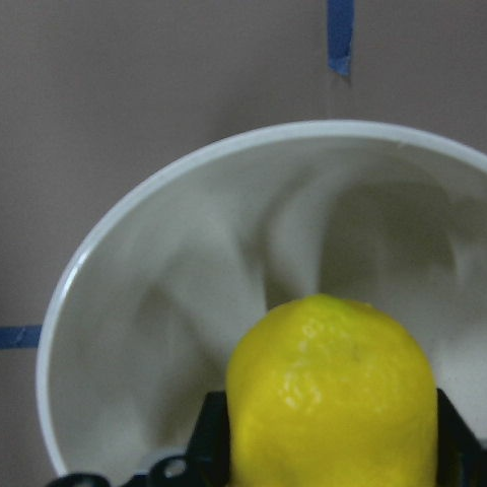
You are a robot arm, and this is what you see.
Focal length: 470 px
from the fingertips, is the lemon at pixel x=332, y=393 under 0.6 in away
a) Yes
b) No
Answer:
b
